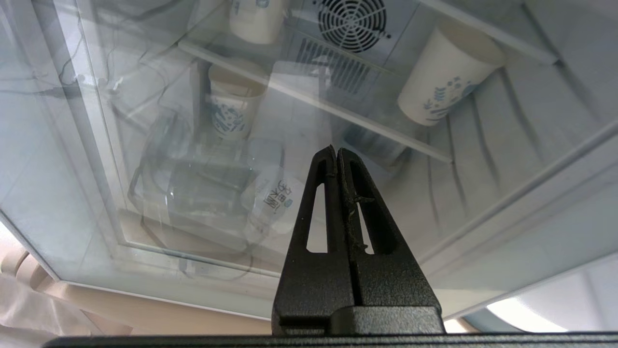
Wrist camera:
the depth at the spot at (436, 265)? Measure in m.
0.275 meters.
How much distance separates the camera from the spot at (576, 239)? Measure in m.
0.162 meters.
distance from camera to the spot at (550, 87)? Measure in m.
0.204 meters.
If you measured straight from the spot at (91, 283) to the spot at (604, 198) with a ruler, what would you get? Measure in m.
0.419 meters.
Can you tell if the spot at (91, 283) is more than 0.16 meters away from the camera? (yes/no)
Yes.
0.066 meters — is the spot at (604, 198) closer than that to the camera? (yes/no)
No.
